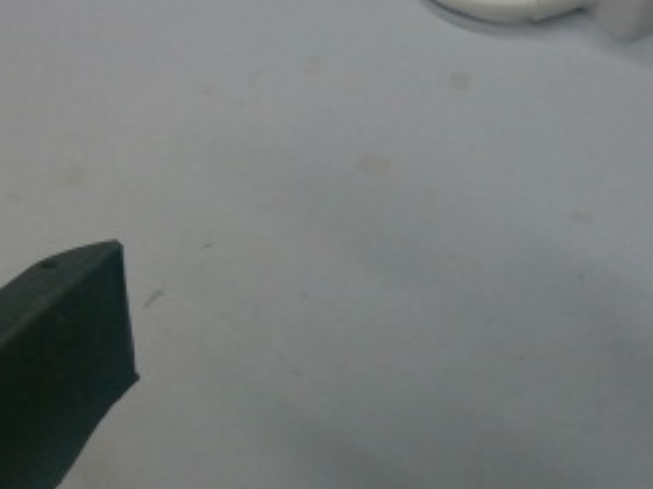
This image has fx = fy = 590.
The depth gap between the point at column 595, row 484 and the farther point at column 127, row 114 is 6.1 cm.
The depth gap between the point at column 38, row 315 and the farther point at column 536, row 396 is 6.4 cm.
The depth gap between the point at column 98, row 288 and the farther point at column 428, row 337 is 6.2 cm.
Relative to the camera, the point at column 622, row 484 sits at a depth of 12.3 cm.
